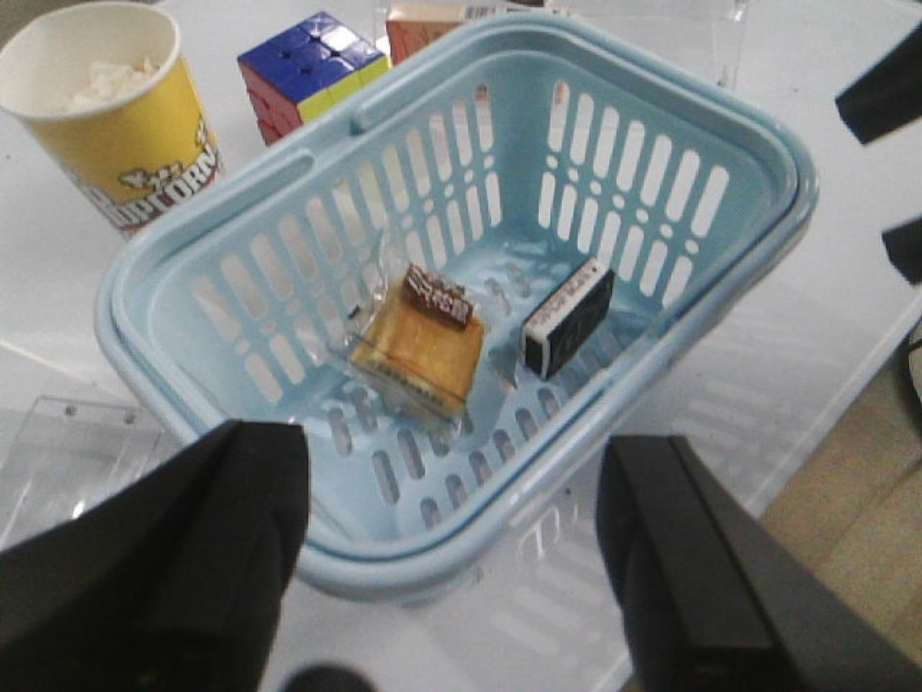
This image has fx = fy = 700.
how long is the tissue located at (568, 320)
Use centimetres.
Roughly 8.6 cm at its longest.
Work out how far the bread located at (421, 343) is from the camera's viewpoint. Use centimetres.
Its depth is about 44.3 cm.
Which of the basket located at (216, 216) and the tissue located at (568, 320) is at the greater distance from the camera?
It's the tissue.
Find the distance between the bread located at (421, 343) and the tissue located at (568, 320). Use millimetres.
95 mm or so.
